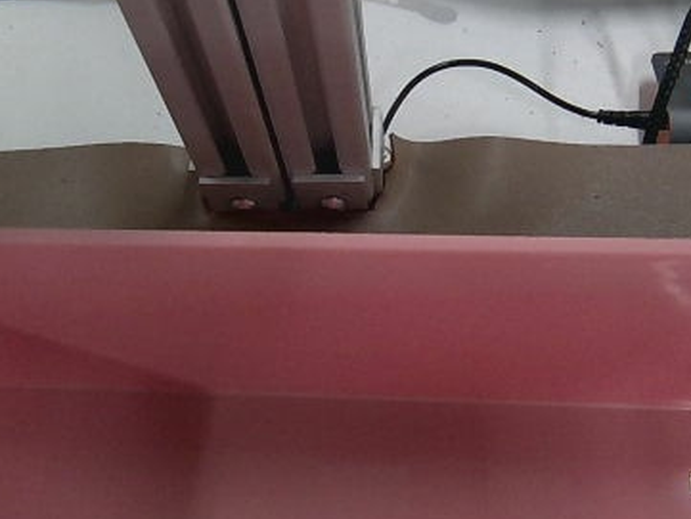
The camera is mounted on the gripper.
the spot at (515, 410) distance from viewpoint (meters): 0.29
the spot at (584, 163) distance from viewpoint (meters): 0.33
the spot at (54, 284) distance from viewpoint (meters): 0.24
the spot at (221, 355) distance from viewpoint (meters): 0.28
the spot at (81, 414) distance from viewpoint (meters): 0.31
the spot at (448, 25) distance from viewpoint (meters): 0.50
